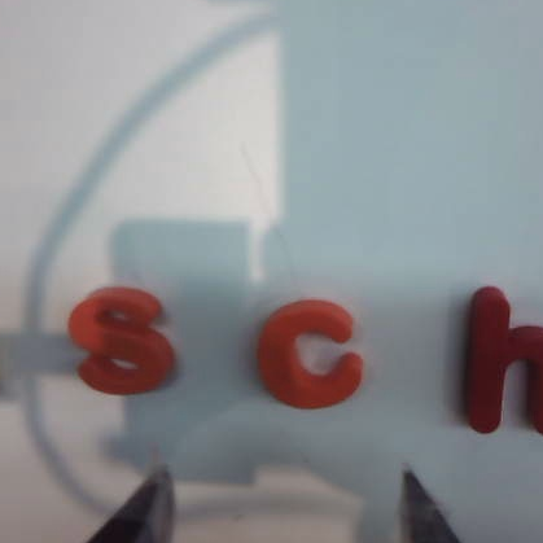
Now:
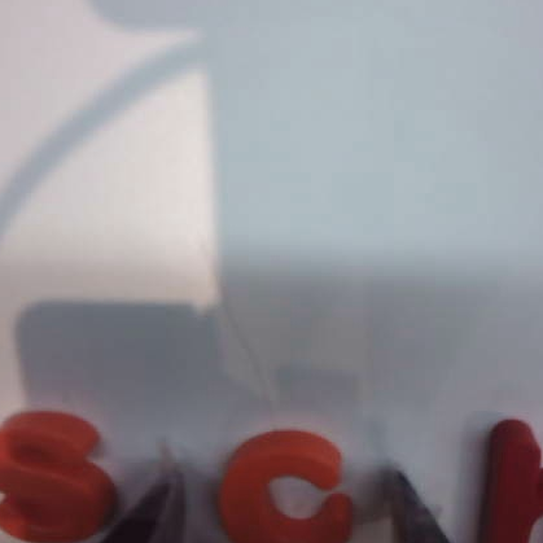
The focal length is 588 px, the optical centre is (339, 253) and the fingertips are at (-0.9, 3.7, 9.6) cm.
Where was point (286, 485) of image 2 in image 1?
[309, 340]
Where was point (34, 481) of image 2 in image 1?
[111, 340]
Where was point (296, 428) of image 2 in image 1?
[319, 298]
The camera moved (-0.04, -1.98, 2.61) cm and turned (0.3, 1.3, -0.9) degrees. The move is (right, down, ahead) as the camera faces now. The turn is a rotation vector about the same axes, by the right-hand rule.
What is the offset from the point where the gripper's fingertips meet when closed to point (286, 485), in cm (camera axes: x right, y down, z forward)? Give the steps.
Same point in image 1: (309, 340)
Lens distortion: small
Corrected for the turn = (309, 340) rotated by (-0.3, -1.3, 0.9) degrees = (294, 343)
Disparity in y = 343 − 485 = -142 px
Pixels from centre = 343 − 253 = 90 px
Depth = (focal length × move down − pixels from centre × move ahead) ÷ disparity = (588 × (-1.98) − 90 × 2.61) ÷ (-142) = (-1164.24 − 234.9) ÷ (-142) = -1399.14 ÷ (-142) = 9.9 cm
Right of the camera = (x − centre x) × depth ÷ focal length = (286 − 339) × 9.9 ÷ 588 = -0.9 cm
Down from the camera = (y − centre y) × depth ÷ focal length = (485 − 253) × 9.9 ÷ 588 = 3.9 cm
Offset = (right, down, depth) − fingertips = (-0.9, 3.9, 9.9) − (-0.9, 3.7, 9.6) = (0.0, 0.2, 0.3) cm
Is that point where the fingertips would close? yes
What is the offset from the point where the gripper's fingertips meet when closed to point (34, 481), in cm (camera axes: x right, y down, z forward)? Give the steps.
Same point in image 1: (111, 340)
Lens distortion: small
Corrected for the turn = (111, 340) rotated by (-0.3, -1.3, 0.9) degrees = (94, 340)
Disparity in y = 340 − 481 = -141 px
Pixels from centre = 340 − 253 = 87 px
Depth = (focal length × move down − pixels from centre × move ahead) ÷ disparity = (588 × (-1.98) − 87 × 2.61) ÷ (-141) = (-1164.24 − 227.07) ÷ (-141) = -1391.31 ÷ (-141) = 9.9 cm
Right of the camera = (x − centre x) × depth ÷ focal length = (34 − 339) × 9.9 ÷ 588 = -5.1 cm
Down from the camera = (y − centre y) × depth ÷ focal length = (481 − 253) × 9.9 ÷ 588 = 3.8 cm
Offset = (right, down, depth) − fingertips = (-5.1, 3.8, 9.9) − (-0.9, 3.7, 9.6) = (-4.2, 0.1, 0.3) cm
Is that point where the fingertips would close? maybe
